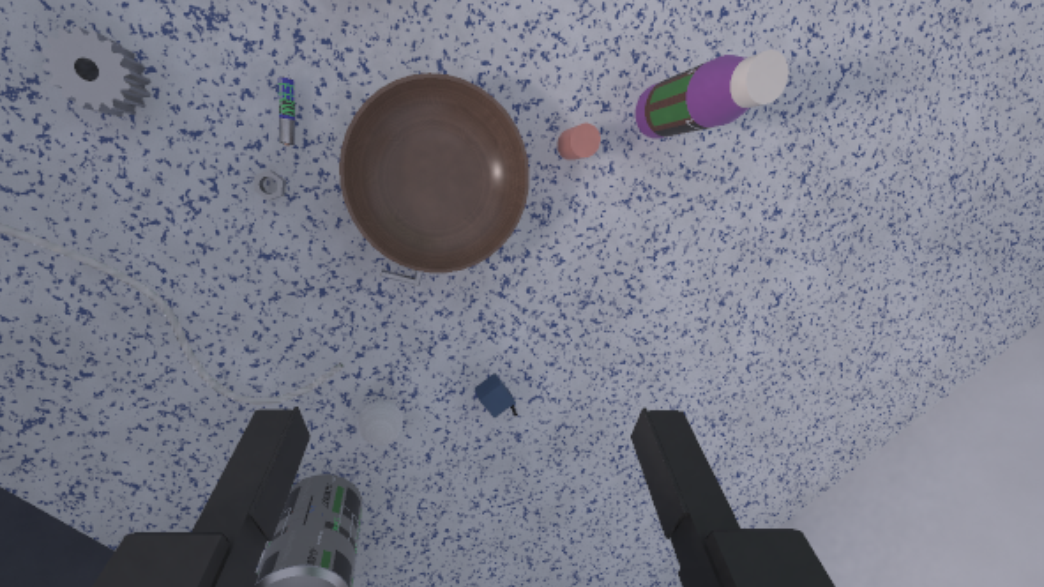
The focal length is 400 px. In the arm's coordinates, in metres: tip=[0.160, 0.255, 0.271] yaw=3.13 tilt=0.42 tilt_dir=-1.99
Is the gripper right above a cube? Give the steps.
Cube: pixel (495, 395)
Going straight down, the gripper lands at: (426, 275)
Gap right in the picture ≈ 0.060 m
Gap up in the picture ≈ -0.109 m
Picture right, in the arm's axes = (cos(yaw), sin(yaw)) = (cos(3.13), sin(3.13)) = (-1.000, 0.012)
Picture up, in the arm's axes = (-sin(yaw), cos(yaw)) = (-0.012, -1.000)
Move = gap right × picture right + gap up × picture up = 0.060 × (-1.000, 0.012) + (-0.109) × (-0.012, -1.000) = (-0.059, 0.110) m
Target = tip + move = (0.160, 0.255) + (-0.059, 0.110) = (0.101, 0.365) m
Distance to move = √((-0.059)² + 0.110²) = 0.125 m
Lined up (within 0.02 m)? 0.125 ≥ 0.02, so no
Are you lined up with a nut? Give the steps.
Nut: pixel (262, 190)
Going straight down, the gripper lands at: (426, 275)
Gap right in the picture ≈ -0.123 m
Gap up in the picture ≈ 0.071 m
Picture right, in the arm's axes = (cos(yaw), sin(yaw)) = (cos(3.13), sin(3.13)) = (-1.000, 0.012)
Picture up, in the arm's axes = (-sin(yaw), cos(yaw)) = (-0.012, -1.000)
Move = gap right × picture right + gap up × picture up = -0.123 × (-1.000, 0.012) + 0.071 × (-0.012, -1.000) = (0.122, -0.072) m
Target = tip + move = (0.160, 0.255) + (0.122, -0.072) = (0.282, 0.183) m
Distance to move = √(0.122² + (-0.072)²) = 0.142 m
Lined up (within 0.02 m)? 0.142 ≥ 0.02, so no
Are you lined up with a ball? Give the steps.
Ball: pixel (380, 423)
Going straight down, the gripper lands at: (426, 275)
Gap right in the picture ≈ -0.045 m
Gap up in the picture ≈ -0.122 m
Picture right, in the arm's axes = (cos(yaw), sin(yaw)) = (cos(3.13), sin(3.13)) = (-1.000, 0.012)
Picture up, in the arm's axes = (-sin(yaw), cos(yaw)) = (-0.012, -1.000)
Move = gap right × picture right + gap up × picture up = -0.045 × (-1.000, 0.012) + (-0.122) × (-0.012, -1.000) = (0.046, 0.121) m
Target = tip + move = (0.160, 0.255) + (0.046, 0.121) = (0.206, 0.376) m
Distance to move = √(0.046² + 0.121²) = 0.129 m
Lined up (within 0.02 m)? 0.129 ≥ 0.02, so no
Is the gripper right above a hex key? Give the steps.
Hex key: pixel (403, 278)
Going straight down, the gripper lands at: (426, 275)
Gap right in the picture ≈ -0.020 m
Gap up in the picture ≈ 0.000 m
Picture right, in the arm's axes = (cos(yaw), sin(yaw)) = (cos(3.13), sin(3.13)) = (-1.000, 0.012)
Picture up, in the arm's axes = (-sin(yaw), cos(yaw)) = (-0.012, -1.000)
Move = gap right × picture right + gap up × picture up = -0.020 × (-1.000, 0.012) + 0.000 × (-0.012, -1.000) = (0.020, 0.000) m
Target = tip + move = (0.160, 0.255) + (0.020, 0.000) = (0.180, 0.255) m
Distance to move = √(0.020² + 0.000²) = 0.02000 m
Lined up (within 0.02 m)? 0.02000 ≥ 0.02, so no
